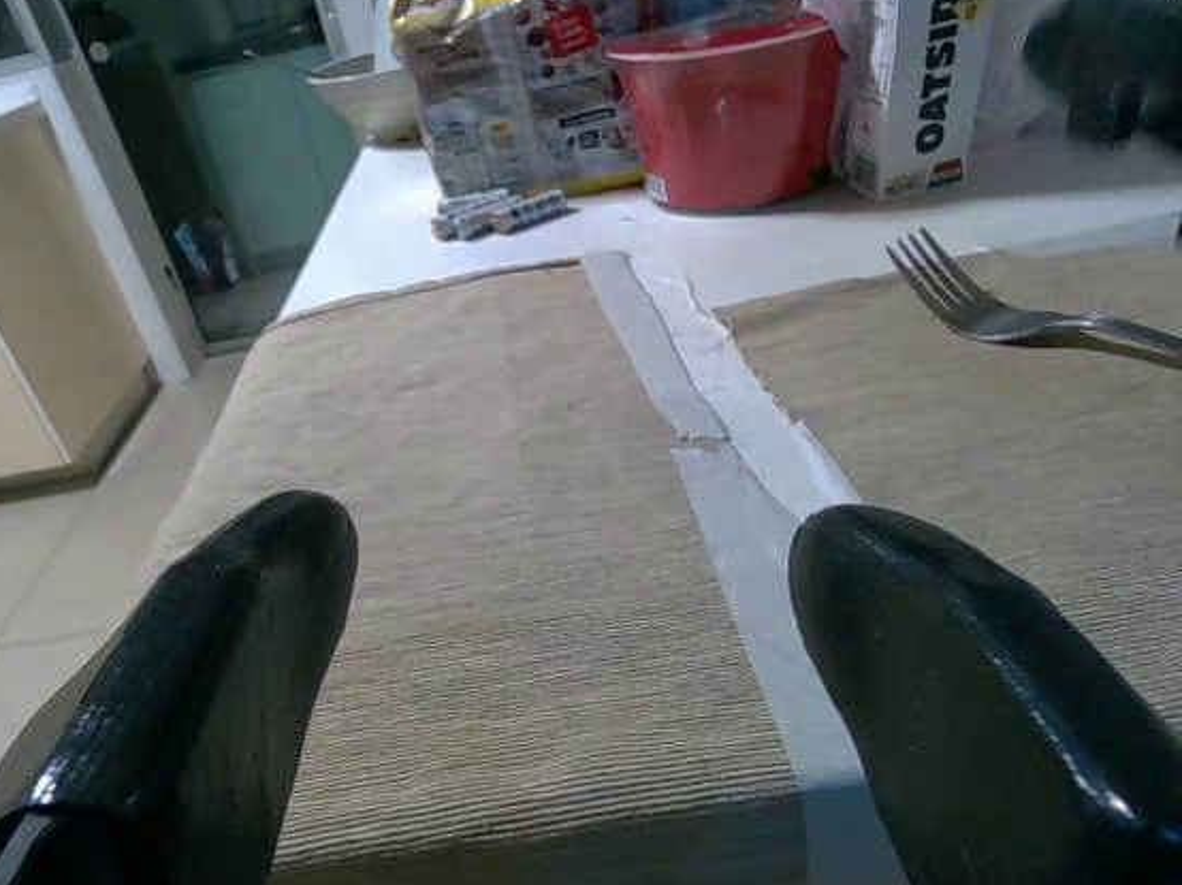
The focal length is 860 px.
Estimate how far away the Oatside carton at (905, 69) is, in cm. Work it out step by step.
Physical size: about 5.8 cm
Endpoints: (855, 61), (981, 82)
Size in pixels = sqrt((981 - 855)^2 + (82 - 61)^2) = 128 px
Distance from the camera = focal length * physical size / size in pixels = 860 * 5.8 / 128 = 39.0 cm
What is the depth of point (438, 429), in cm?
31.9
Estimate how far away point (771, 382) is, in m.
0.30
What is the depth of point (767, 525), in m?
0.24
